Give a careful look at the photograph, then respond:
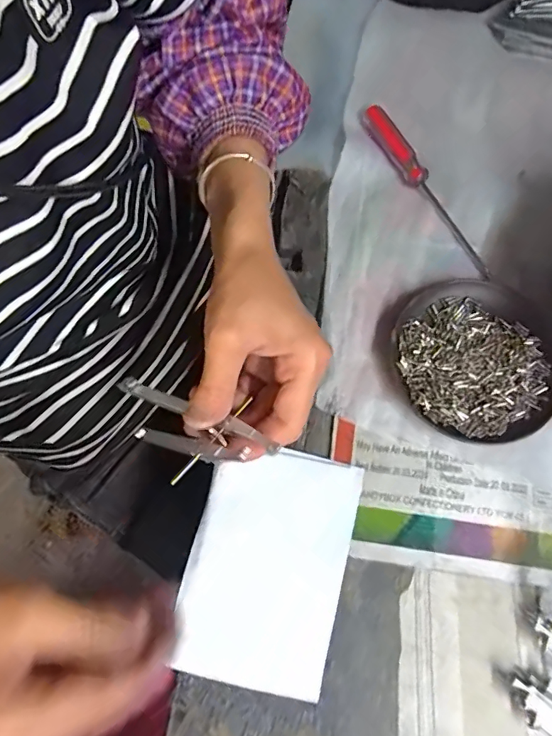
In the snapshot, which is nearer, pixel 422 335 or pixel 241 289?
pixel 241 289

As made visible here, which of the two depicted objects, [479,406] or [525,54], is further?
[525,54]

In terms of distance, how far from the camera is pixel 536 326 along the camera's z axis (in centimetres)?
33.5

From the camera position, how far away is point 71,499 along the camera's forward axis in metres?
0.477

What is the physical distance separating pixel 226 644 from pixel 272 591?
1.50 inches

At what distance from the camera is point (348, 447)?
1.090ft

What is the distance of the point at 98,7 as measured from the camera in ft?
0.713

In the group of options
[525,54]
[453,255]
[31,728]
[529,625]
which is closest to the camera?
[31,728]

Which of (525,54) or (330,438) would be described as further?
(525,54)

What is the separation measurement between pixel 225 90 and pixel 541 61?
1.109 feet

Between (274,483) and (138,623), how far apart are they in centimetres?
12.0

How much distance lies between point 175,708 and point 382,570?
0.460 feet

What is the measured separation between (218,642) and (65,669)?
0.336 feet

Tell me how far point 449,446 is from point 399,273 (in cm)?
13.6

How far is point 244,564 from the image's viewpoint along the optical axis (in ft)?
1.023

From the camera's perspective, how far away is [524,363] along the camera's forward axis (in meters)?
0.333

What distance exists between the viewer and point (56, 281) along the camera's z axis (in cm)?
29.1

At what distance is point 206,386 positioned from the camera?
0.257m

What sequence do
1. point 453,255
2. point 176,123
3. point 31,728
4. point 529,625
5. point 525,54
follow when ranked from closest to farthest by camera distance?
point 31,728, point 529,625, point 176,123, point 453,255, point 525,54

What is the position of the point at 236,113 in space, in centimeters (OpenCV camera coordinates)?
(-2.5, -16.5, 30.2)

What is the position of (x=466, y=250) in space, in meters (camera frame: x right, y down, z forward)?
(0.153, -0.094, 0.370)

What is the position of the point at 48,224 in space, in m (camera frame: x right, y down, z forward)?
(-0.119, -0.076, 0.254)

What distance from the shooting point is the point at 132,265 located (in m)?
0.362
